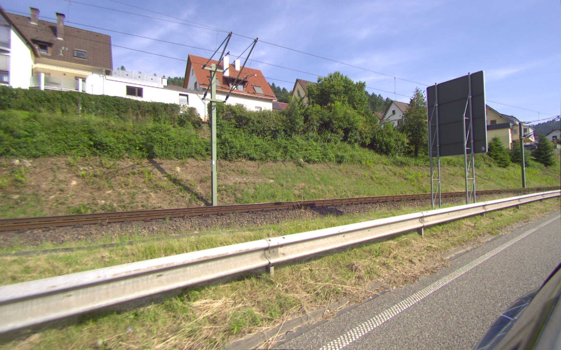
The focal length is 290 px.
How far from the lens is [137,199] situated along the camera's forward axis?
14935 millimetres

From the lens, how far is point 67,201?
13594mm

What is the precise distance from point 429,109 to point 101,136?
57.9 ft

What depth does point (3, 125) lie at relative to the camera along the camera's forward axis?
15.8 meters

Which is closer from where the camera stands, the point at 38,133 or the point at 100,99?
the point at 38,133

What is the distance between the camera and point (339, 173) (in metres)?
24.4

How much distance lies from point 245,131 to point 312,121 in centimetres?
711

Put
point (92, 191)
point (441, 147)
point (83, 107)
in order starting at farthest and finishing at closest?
point (83, 107) > point (92, 191) > point (441, 147)

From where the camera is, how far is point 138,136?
765 inches

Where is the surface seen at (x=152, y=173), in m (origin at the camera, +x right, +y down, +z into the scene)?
(-7.40, 0.08, 17.21)

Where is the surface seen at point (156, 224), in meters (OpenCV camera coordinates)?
(-3.78, 1.60, 9.14)

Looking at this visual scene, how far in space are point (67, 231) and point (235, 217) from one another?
4.95m

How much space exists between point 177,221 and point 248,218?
2.48 m

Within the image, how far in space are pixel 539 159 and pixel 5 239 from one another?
6914 cm

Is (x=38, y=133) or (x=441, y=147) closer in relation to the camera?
(x=441, y=147)

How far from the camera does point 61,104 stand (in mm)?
19382

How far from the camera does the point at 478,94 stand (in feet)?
32.7

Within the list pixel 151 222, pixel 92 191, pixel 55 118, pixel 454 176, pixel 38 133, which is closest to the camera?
pixel 151 222

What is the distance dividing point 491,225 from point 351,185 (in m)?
15.6

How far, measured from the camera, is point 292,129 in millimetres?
25337

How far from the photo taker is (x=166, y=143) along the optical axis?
774 inches

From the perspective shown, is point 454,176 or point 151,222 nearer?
point 151,222

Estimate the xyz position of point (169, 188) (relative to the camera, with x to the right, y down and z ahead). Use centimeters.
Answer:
(-598, 89, 1622)
